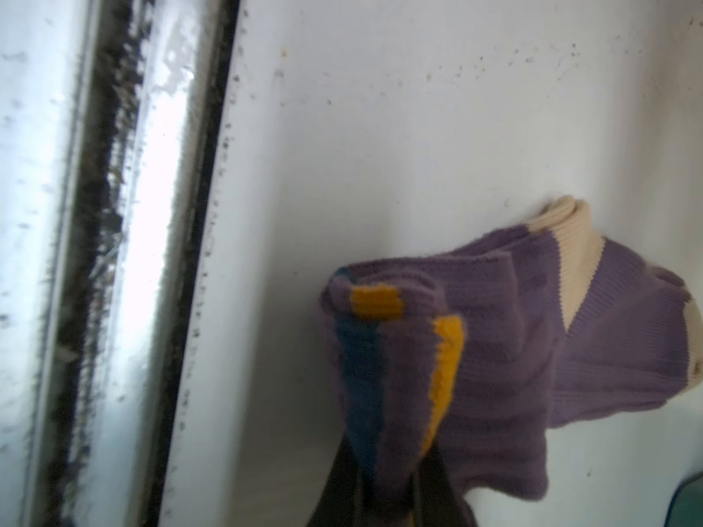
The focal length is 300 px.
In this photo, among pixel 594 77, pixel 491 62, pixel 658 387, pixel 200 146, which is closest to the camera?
pixel 200 146

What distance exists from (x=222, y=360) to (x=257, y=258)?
2.7 cm

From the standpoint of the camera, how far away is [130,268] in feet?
0.237

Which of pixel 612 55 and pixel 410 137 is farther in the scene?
pixel 612 55

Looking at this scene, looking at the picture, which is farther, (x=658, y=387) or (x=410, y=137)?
(x=658, y=387)

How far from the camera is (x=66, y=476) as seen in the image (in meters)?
0.075

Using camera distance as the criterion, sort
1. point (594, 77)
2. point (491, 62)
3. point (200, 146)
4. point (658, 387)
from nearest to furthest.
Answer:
point (200, 146) < point (491, 62) < point (594, 77) < point (658, 387)

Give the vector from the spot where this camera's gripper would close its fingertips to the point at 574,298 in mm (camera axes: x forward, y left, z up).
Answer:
(19, -83, 34)

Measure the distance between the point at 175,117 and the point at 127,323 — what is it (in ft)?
0.147

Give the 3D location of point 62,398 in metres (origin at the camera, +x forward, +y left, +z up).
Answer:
(0.072, 0.062, -0.027)

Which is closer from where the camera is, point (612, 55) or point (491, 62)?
point (491, 62)

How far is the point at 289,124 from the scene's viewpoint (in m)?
0.079

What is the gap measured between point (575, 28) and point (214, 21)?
13.5 centimetres

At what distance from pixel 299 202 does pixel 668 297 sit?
7.93 inches

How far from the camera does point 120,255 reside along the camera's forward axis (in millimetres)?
71

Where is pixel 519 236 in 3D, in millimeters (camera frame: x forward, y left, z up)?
(104, -63, 9)

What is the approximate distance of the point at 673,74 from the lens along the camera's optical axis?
14.3 cm

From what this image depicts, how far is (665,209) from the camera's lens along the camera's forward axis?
0.160 m

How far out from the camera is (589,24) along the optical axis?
4.43 inches

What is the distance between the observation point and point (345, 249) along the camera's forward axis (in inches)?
3.54

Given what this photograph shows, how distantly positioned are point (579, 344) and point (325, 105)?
0.138 m

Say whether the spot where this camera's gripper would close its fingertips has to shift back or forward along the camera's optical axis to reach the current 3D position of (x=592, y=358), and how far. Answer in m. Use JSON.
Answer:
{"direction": "forward", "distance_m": 0.034}

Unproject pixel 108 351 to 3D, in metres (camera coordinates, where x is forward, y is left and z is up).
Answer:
(0.073, 0.054, -0.018)

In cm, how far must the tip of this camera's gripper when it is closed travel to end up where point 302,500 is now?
3.4

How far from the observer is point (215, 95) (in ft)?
0.241

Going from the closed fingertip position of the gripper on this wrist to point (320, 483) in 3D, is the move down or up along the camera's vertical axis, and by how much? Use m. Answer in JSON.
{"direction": "down", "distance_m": 0.019}

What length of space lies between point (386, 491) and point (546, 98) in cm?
13.7
